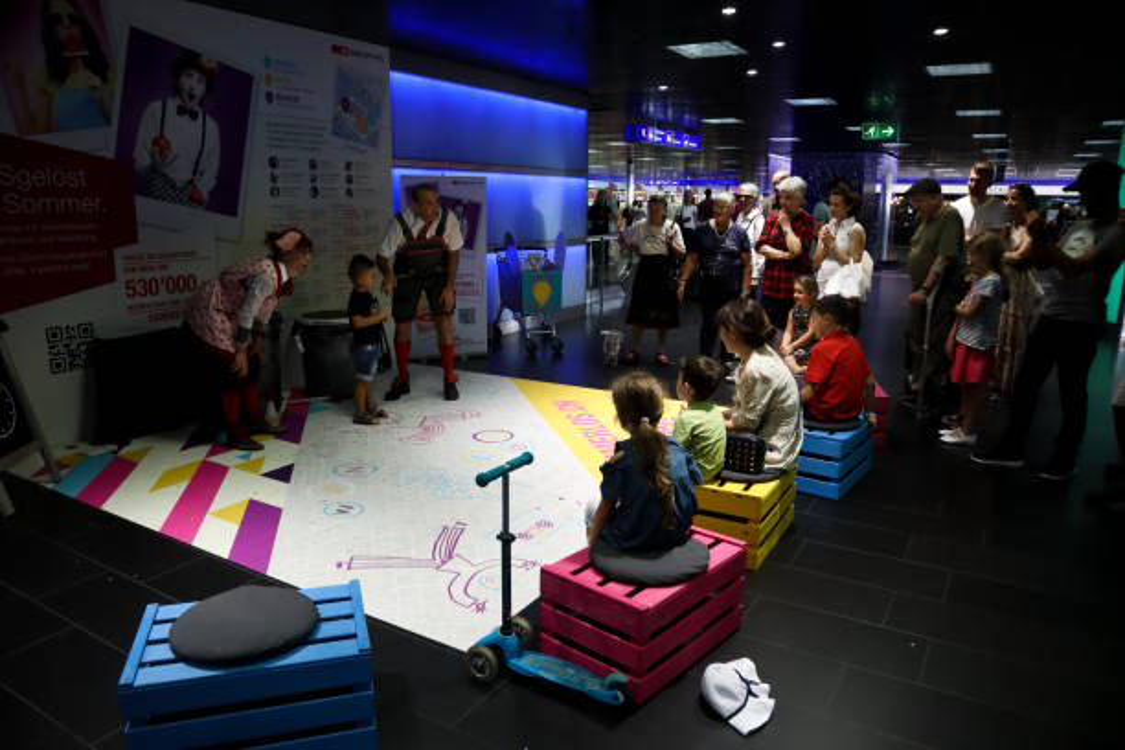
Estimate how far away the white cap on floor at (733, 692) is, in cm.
245.1
